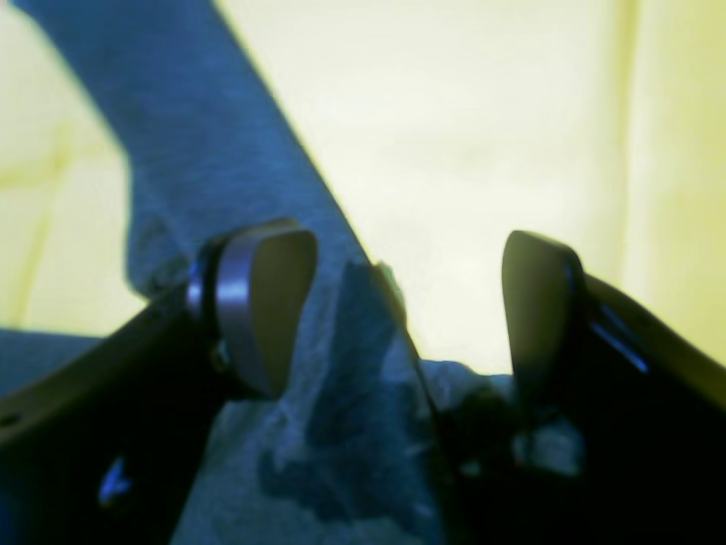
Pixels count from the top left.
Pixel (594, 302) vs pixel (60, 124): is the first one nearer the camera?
yep
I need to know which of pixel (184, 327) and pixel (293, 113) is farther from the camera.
pixel (293, 113)
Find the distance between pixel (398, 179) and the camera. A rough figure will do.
18 cm
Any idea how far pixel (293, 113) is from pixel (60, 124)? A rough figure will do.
12 cm
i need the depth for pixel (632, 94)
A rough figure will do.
17 cm
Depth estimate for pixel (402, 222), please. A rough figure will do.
17 cm
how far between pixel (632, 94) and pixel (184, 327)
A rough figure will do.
19 cm
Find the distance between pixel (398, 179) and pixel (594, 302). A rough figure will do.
12 cm
